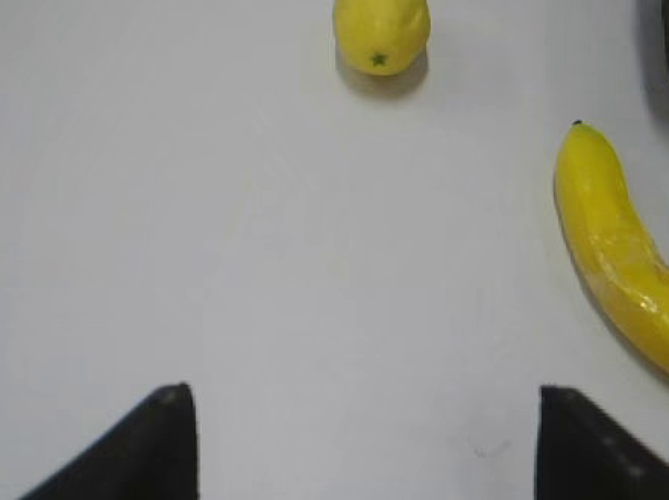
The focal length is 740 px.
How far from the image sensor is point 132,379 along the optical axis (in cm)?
39.7

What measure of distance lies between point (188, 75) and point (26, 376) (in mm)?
254

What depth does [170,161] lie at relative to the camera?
494mm

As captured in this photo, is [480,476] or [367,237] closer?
[480,476]

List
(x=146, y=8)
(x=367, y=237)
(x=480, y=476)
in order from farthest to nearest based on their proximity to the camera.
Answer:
1. (x=146, y=8)
2. (x=367, y=237)
3. (x=480, y=476)

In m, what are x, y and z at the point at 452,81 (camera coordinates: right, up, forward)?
(0.089, 0.127, 0.555)

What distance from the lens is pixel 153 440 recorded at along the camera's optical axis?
0.099m

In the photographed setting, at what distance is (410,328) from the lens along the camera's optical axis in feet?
1.377

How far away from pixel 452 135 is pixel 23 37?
33.2 centimetres

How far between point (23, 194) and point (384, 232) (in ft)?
0.742

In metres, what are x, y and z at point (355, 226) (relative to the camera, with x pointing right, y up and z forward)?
(0.013, 0.015, 0.462)

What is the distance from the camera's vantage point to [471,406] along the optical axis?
1.283 ft

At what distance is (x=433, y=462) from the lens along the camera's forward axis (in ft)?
1.217

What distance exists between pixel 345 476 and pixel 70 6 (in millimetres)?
438

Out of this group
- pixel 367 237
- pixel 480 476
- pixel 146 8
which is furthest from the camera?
pixel 146 8

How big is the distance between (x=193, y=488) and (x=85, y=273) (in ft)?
1.129

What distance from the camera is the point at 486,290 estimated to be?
0.435 m

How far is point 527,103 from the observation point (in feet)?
1.766

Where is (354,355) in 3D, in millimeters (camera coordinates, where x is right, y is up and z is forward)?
(11, -58, 408)

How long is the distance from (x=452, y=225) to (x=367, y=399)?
132 mm

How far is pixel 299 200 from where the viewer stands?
47.4 cm

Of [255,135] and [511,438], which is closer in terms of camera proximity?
[511,438]
